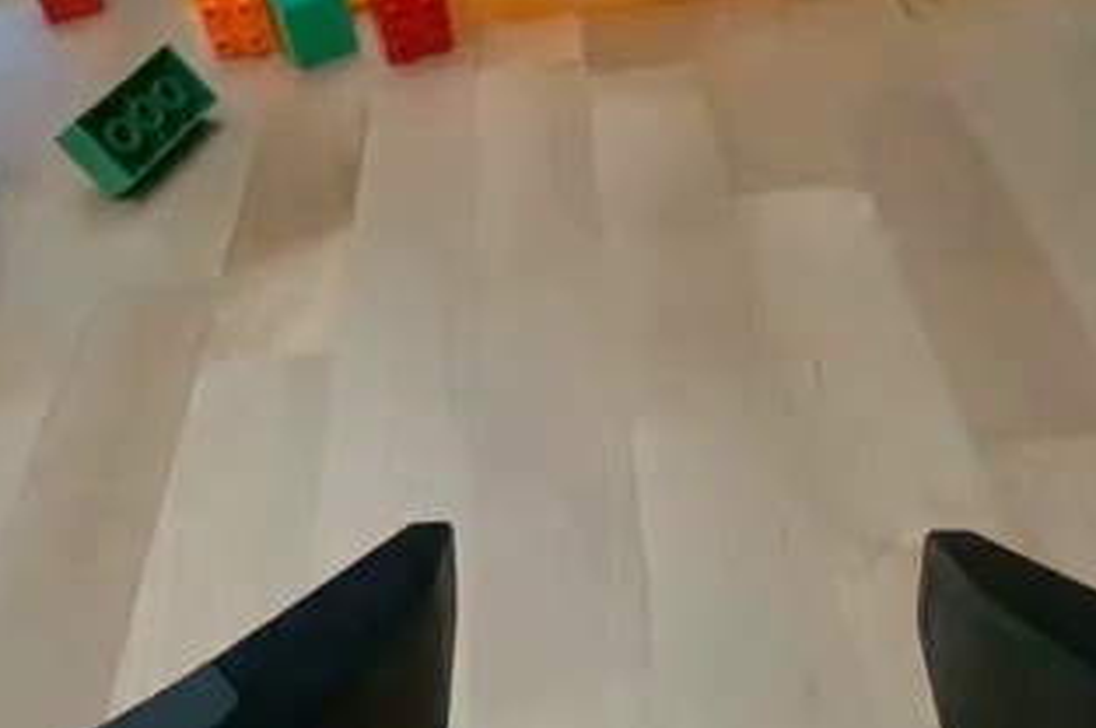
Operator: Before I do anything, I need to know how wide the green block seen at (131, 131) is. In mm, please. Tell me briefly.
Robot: The physical width of the green block seen at (131, 131) comes out to 35 mm.
